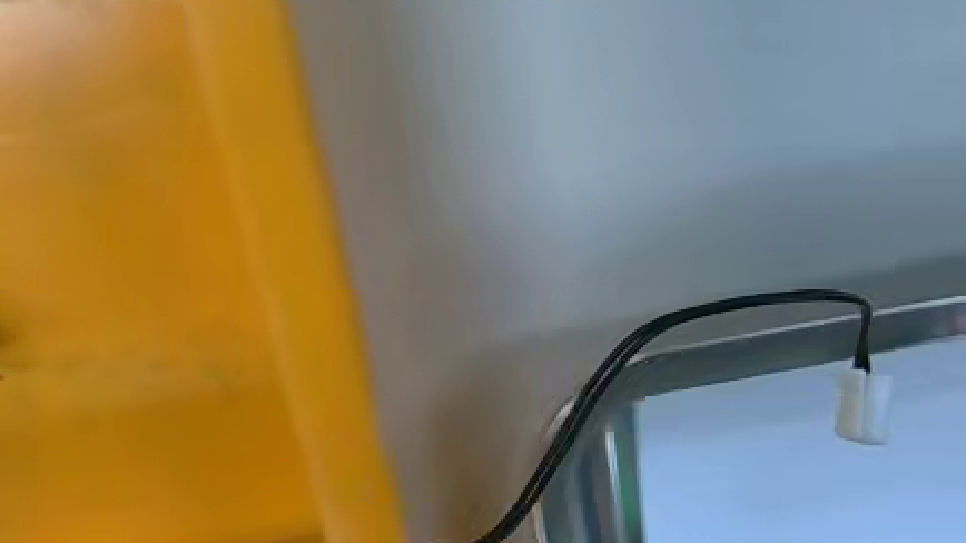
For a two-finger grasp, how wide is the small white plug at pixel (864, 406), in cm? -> 1.5 centimetres
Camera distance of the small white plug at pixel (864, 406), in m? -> It's 0.251 metres away.
